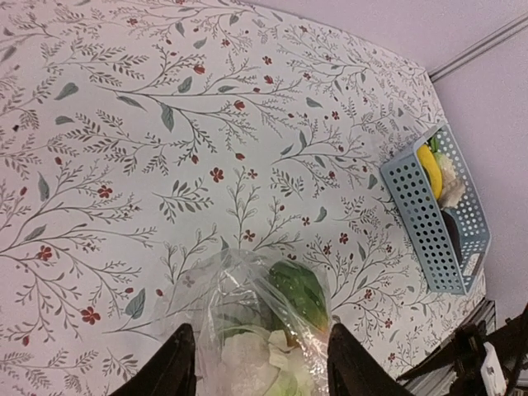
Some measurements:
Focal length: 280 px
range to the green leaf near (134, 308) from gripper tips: 0.207 m
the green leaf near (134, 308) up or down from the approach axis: down
